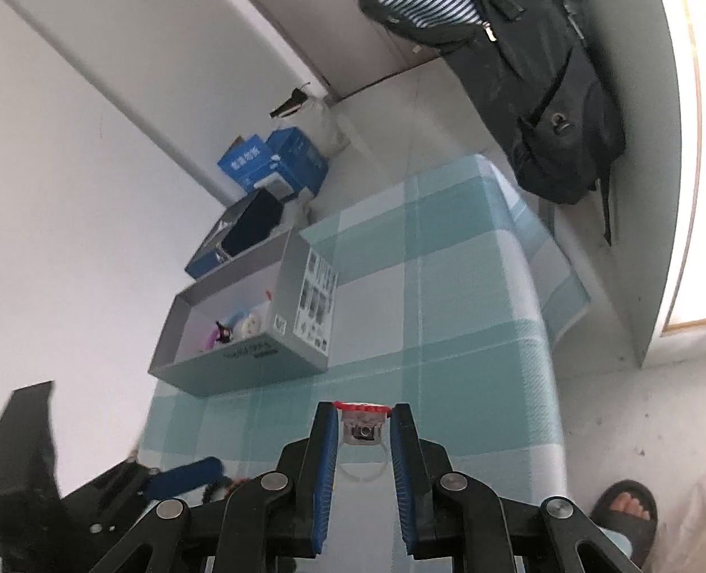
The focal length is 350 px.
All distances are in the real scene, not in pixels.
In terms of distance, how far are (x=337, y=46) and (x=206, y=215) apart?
1.577m

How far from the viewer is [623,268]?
47.4cm

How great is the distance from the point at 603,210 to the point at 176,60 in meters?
1.777

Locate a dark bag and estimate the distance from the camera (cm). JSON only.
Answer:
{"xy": [542, 100], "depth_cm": 29.2}

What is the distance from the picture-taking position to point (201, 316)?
36.7 centimetres

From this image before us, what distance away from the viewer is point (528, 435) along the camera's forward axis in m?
0.140

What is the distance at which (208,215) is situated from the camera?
1305 mm

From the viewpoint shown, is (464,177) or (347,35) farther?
(347,35)

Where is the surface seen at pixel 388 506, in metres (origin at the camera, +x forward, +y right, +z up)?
(0.160, 0.019, -0.117)

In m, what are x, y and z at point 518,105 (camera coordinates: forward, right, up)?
(0.326, 0.182, 0.210)

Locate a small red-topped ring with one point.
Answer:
(364, 426)

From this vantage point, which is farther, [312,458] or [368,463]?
[368,463]

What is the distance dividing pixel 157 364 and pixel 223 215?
3.737 ft

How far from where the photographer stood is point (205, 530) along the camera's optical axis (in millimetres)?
59

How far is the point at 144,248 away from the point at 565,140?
1.210 metres

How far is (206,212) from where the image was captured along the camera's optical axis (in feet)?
4.265

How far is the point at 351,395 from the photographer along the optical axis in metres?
0.220

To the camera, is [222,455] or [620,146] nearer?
[222,455]

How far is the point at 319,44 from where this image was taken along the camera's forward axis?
1.970 meters
